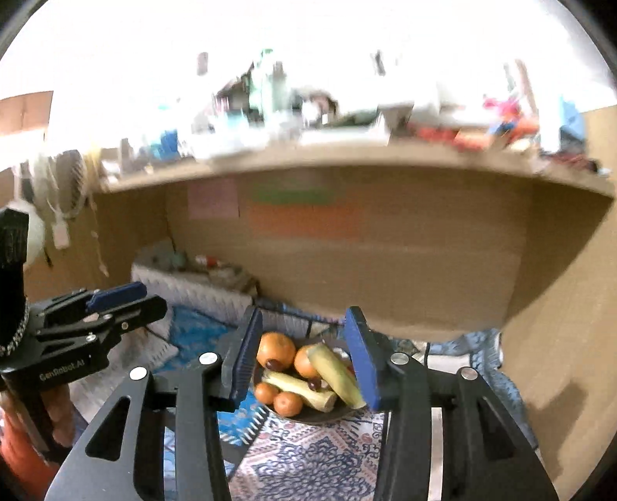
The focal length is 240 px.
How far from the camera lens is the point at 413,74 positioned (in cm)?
25.0

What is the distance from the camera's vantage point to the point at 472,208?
315 millimetres

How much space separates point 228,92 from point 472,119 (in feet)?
1.208

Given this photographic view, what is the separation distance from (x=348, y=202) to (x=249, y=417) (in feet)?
1.206

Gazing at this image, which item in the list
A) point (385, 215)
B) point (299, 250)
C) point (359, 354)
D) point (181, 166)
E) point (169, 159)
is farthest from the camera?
point (299, 250)

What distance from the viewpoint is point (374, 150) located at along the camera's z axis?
0.507 ft

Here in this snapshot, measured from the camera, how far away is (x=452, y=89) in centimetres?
27.7

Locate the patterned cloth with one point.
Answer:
[309,464]

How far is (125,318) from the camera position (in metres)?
0.119

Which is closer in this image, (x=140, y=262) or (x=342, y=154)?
(x=342, y=154)

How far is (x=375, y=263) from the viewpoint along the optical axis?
401 mm

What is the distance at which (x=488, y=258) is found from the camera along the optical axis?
324 mm

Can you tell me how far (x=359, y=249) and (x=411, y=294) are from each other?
0.404 ft

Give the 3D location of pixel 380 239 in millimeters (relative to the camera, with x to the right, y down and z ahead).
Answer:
(119, -18, 386)

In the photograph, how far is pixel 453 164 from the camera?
138mm

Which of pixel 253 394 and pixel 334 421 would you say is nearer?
pixel 334 421

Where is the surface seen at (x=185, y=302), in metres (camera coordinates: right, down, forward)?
(-0.211, 0.088, 0.366)

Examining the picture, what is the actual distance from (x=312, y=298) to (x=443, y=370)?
11.50 inches
